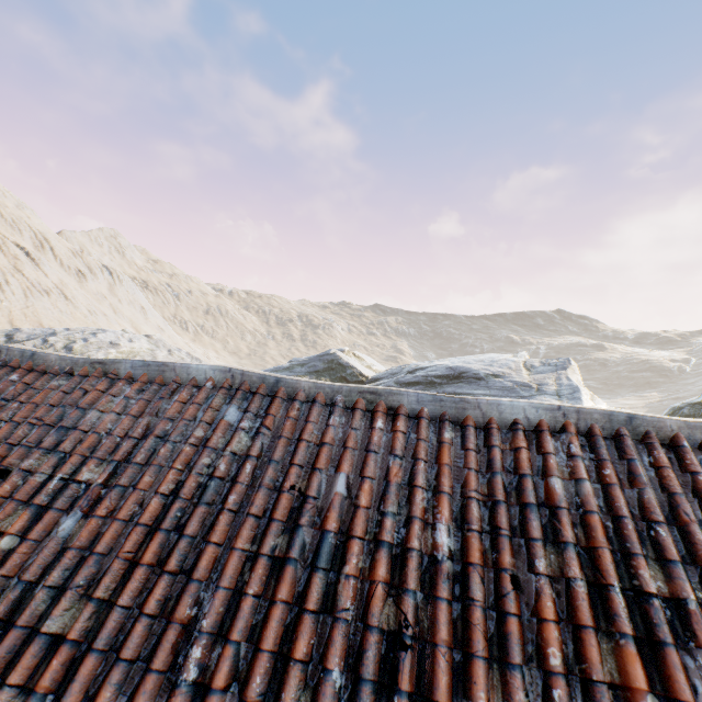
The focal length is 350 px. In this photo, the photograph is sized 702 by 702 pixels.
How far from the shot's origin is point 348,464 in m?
2.68

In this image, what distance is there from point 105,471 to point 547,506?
3.31m

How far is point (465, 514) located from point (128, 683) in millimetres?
2137

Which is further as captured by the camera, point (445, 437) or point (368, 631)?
point (445, 437)

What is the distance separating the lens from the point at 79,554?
237cm

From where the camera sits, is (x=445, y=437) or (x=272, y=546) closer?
(x=272, y=546)

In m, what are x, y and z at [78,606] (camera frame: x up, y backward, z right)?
(-1.57, -2.16, -1.68)

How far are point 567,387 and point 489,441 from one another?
16.5 m

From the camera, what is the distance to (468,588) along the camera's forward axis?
2062mm

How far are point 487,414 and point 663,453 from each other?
120 centimetres

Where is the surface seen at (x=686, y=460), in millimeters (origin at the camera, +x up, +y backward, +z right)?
(-775, -2492, 2379)

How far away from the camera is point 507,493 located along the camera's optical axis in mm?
2486

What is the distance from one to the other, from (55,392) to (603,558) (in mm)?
4835

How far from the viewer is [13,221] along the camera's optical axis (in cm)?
6556

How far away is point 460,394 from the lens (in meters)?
17.8

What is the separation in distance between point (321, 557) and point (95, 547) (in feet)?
5.02

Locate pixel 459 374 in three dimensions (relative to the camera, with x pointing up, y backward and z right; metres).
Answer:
(-1.30, -19.34, 5.95)

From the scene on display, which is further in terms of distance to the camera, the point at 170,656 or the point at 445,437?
the point at 445,437

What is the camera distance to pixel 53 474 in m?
2.87

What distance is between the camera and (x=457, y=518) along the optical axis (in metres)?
2.39

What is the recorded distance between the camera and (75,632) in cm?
202
